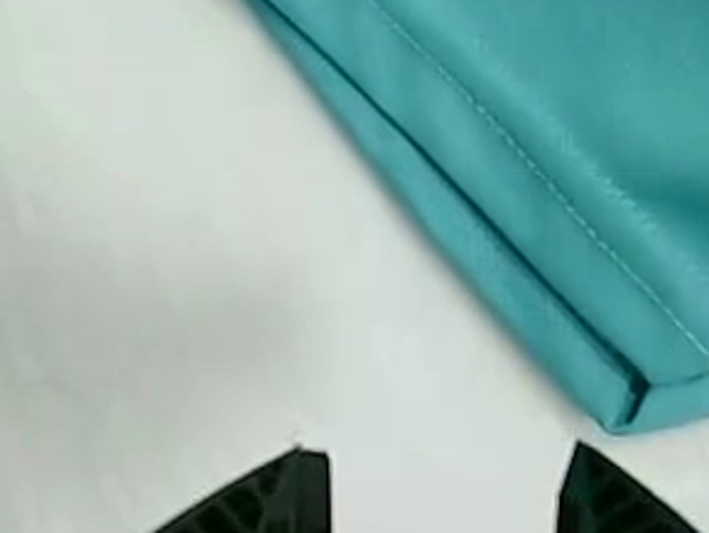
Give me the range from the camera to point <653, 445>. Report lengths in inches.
about 7.0 in

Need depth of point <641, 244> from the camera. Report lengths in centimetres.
about 17.2 cm

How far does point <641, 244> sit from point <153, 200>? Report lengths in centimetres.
about 7.9 cm

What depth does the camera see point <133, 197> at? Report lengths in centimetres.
about 18.6 cm

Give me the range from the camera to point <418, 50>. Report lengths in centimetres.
about 17.6 cm

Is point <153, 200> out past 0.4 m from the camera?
nope

